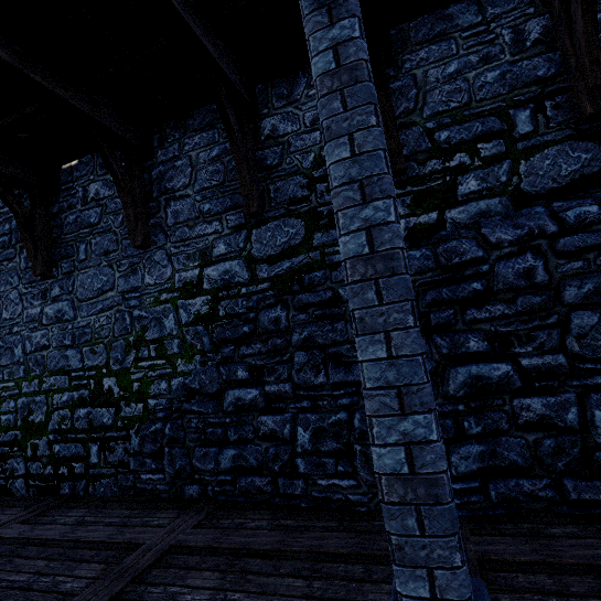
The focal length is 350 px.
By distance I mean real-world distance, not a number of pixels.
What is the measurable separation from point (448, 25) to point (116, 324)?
21.5ft

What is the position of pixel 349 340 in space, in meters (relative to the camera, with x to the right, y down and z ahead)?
(0.58, 0.48, 4.30)

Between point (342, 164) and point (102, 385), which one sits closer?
point (342, 164)

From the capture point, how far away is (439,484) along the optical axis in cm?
185

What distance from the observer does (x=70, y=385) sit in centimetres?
617

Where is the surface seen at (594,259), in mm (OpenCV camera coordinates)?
(2857, -399, 3472)

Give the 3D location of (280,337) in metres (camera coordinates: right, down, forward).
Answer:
(-0.28, 0.51, 4.81)

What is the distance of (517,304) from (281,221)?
3131mm

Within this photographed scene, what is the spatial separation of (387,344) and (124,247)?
18.0 ft

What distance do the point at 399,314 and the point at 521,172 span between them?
3.36m

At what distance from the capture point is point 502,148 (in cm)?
425

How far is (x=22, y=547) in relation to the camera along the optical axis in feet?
14.1

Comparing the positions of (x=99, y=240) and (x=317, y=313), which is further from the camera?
(x=99, y=240)

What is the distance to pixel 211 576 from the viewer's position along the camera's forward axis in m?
3.19

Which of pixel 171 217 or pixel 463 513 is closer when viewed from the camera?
pixel 463 513

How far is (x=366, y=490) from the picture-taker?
3.90m

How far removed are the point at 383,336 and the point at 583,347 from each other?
2.65 metres

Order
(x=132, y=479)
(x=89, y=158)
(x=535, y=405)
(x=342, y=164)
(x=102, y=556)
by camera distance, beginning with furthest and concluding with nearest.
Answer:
(x=89, y=158), (x=132, y=479), (x=102, y=556), (x=535, y=405), (x=342, y=164)

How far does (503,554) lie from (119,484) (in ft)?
17.6

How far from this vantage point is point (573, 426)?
11.0ft

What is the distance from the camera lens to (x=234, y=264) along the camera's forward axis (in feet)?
17.4

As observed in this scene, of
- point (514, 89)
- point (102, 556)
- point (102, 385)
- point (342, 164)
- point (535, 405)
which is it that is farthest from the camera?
point (102, 385)

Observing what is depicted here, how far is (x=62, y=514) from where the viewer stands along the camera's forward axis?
5.21 meters
